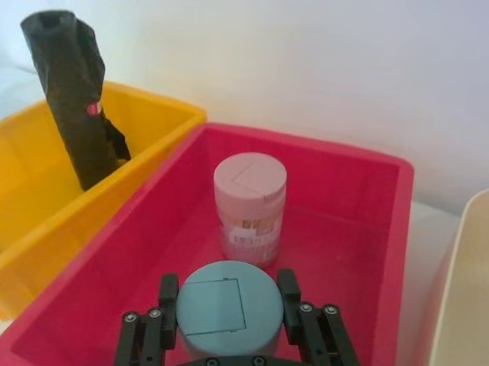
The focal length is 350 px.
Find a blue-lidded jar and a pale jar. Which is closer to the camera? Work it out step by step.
Blue-lidded jar: at (224, 310), depth ≈ 15.4 cm
Pale jar: at (250, 209), depth ≈ 21.6 cm
Depths: 15.4 < 21.6
Closer: blue-lidded jar
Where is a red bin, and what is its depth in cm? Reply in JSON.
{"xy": [356, 188], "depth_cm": 27.5}
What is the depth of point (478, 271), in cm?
25.7
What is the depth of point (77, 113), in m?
0.291
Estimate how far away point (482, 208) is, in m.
0.232
